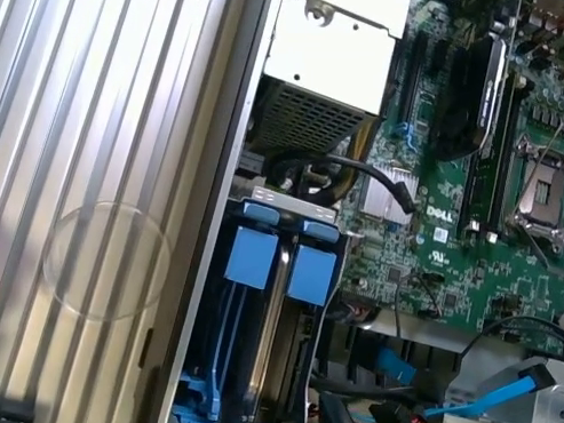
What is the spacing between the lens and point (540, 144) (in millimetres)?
453

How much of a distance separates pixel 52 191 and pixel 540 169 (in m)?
0.439

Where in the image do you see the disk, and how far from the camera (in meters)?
(108, 262), 0.346 meters

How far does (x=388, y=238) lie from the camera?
39.4 cm

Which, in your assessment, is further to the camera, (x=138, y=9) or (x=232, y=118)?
(x=138, y=9)

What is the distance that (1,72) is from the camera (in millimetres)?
343

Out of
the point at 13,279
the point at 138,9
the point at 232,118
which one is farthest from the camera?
the point at 138,9

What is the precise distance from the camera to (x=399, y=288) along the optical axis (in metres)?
0.391

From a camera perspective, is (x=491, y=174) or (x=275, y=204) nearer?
(x=275, y=204)

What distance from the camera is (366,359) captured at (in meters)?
0.295

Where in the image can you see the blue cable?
[502,393]

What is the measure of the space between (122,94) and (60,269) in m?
0.151

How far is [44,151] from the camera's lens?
0.344 metres

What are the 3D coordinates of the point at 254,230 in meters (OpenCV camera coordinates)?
(-0.014, 0.010, 0.230)

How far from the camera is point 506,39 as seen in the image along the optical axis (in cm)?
37.0

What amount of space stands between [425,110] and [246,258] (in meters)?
0.277

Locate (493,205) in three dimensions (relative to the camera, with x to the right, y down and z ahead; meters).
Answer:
(0.192, -0.005, 0.423)

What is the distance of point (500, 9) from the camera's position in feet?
1.246

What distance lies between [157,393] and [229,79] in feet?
0.640
